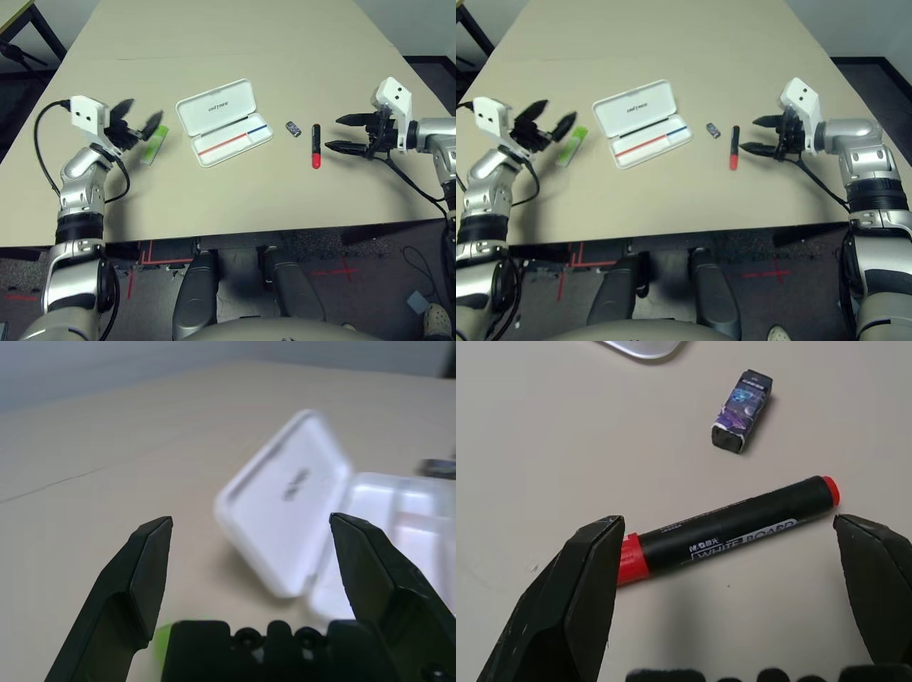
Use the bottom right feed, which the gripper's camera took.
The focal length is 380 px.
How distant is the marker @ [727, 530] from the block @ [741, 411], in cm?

Best guess: 6.4 cm.

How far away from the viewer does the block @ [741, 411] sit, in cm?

The block @ [741, 411] sits about 18.6 cm away.

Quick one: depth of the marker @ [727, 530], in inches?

About 6.3 in.

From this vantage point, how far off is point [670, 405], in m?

Approximately 0.199 m.

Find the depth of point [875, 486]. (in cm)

Looks like 18.2 cm.

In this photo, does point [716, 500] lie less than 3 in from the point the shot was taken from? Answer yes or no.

no

